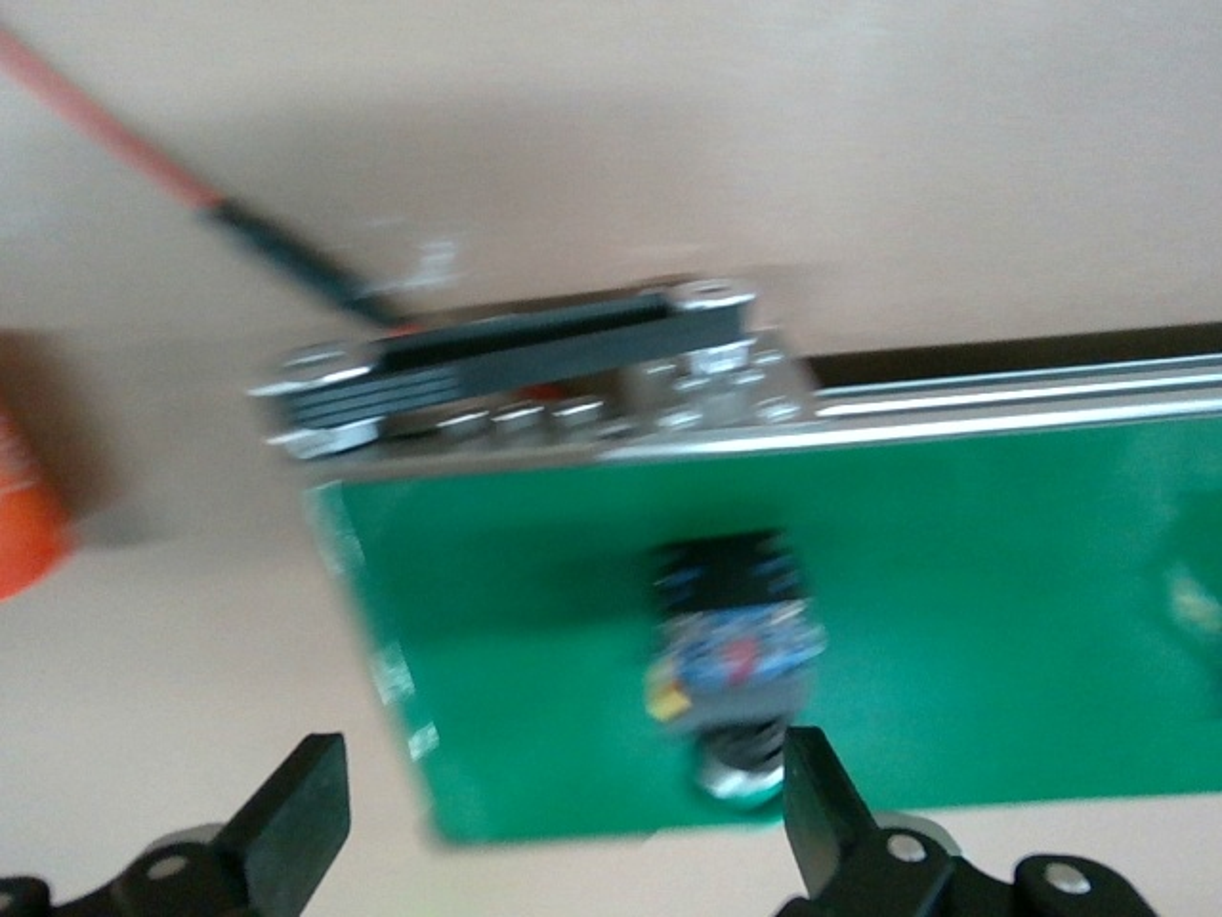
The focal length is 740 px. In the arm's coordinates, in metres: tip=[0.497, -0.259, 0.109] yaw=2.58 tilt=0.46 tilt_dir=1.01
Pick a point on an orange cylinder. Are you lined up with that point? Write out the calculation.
Orange cylinder: at (35, 543)
Spot straight below the gripper: (577, 601)
Error right in the image ~ -0.182 m
Error up in the image ~ -0.006 m (as if seen from straight overhead; perspective puts the point's pixel above the landing spot)
Image right, in the arm's axes = (cos(yaw), sin(yaw)) = (cos(2.58), sin(2.58)) = (-0.846, 0.533)
Image up, in the arm's axes = (-sin(yaw), cos(yaw)) = (-0.533, -0.846)
Move = error right * image right + error up * image up = -0.182 * (-0.846, 0.533) + (-0.006) * (-0.533, -0.846) = (0.157, -0.092) m
New position = tip + move = (0.497, -0.259) + (0.157, -0.092) = (0.654, -0.351) m
Length of the move = sqrt(0.157**2 + (-0.092)**2) = 0.182 m
Lined up (within 0.02 m)? 0.182 >= 0.02, so no
